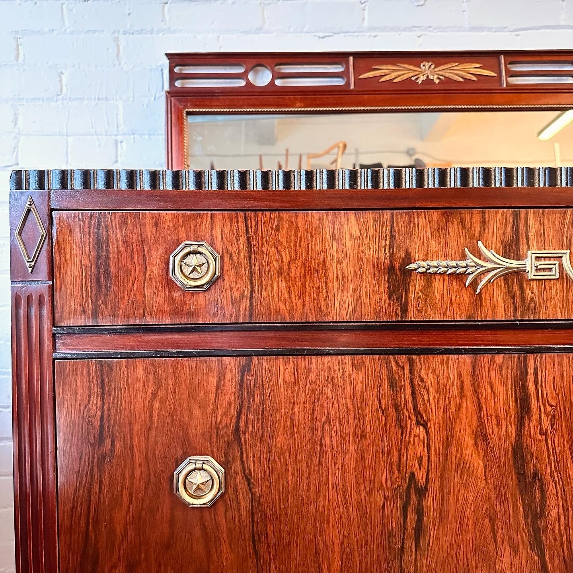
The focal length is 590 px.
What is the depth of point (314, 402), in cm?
59.0
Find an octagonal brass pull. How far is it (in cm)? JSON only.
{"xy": [199, 480], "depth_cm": 58.3}
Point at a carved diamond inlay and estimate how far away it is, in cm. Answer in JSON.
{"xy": [19, 234], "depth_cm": 57.7}
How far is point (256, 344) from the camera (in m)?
0.59
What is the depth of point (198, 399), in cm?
58.6
